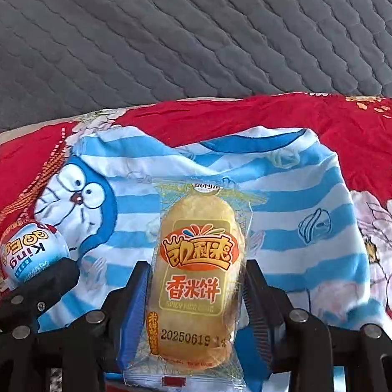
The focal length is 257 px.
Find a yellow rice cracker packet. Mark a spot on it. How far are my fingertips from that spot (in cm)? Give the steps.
Where the fingertips would meet: pixel (200, 272), depth ≈ 12.9 cm
Yellow rice cracker packet: pixel (196, 273), depth ≈ 10.1 cm
Ahead = object depth − fingertip depth = 10.1 − 12.9 = -2.8 cm
Right of the fingertips ≈ -0.2 cm
Down from the fingertips ≈ -0.7 cm
Total distance = √(ahead² + right² + down²) = √((-2.8)² + (-0.2)² + (-0.7)²) = 2.9 cm
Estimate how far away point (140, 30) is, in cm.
38.3
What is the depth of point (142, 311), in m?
0.09
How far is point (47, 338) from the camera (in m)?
0.07
